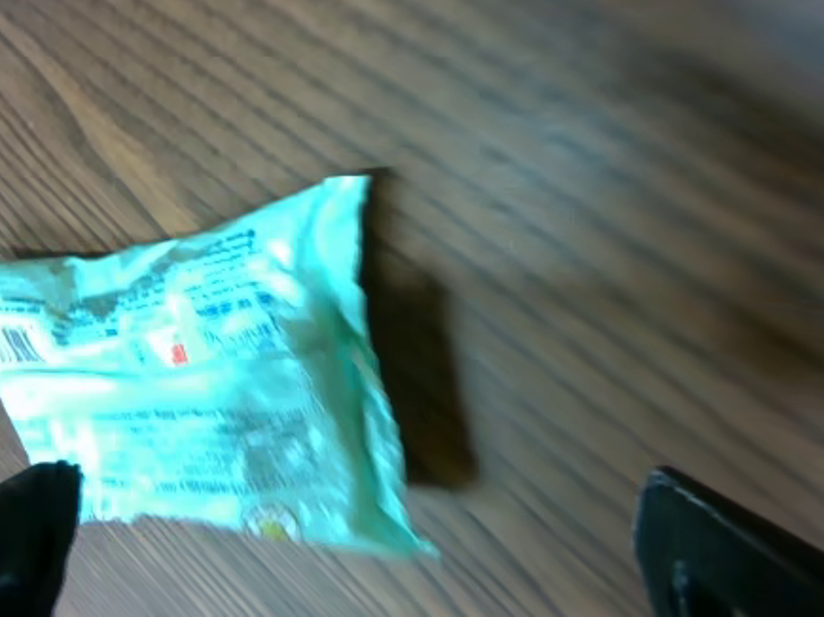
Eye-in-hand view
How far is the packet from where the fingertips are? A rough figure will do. 67 mm.
